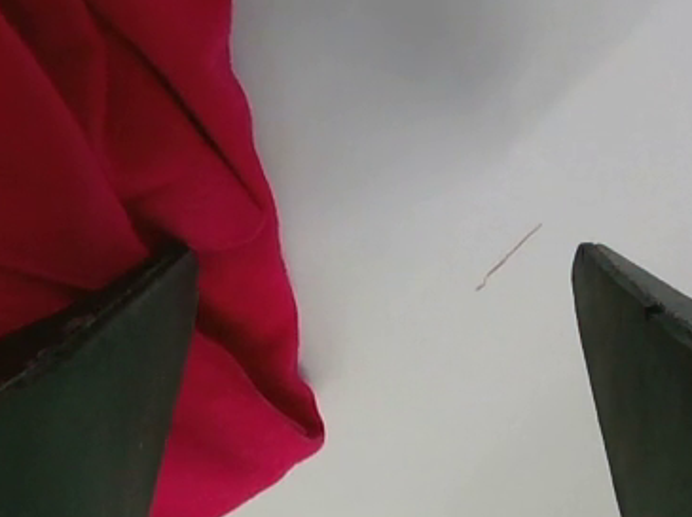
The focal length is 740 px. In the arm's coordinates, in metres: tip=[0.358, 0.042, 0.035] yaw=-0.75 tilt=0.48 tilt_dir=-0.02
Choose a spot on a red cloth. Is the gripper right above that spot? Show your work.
Red cloth: pixel (12, 105)
Going straight down, the gripper lands at: (342, 194)
Gap right in the picture ≈ -0.058 m
Gap up in the picture ≈ 0.043 m
Picture right, in the arm's axes = (cos(yaw), sin(yaw)) = (cos(-0.75), sin(-0.75)) = (0.732, -0.682)
Picture up, in the arm's axes = (-sin(yaw), cos(yaw)) = (0.682, 0.732)
Move = gap right × picture right + gap up × picture up = -0.058 × (0.732, -0.682) + 0.043 × (0.682, 0.732) = (-0.013, 0.071) m
Target = tip + move = (0.358, 0.042) + (-0.013, 0.071) = (0.345, 0.113) m
Length of the move = √((-0.013)² + 0.071²) = 0.072 m
Lined up (within 0.02 m)? 0.072 ≥ 0.02, so no
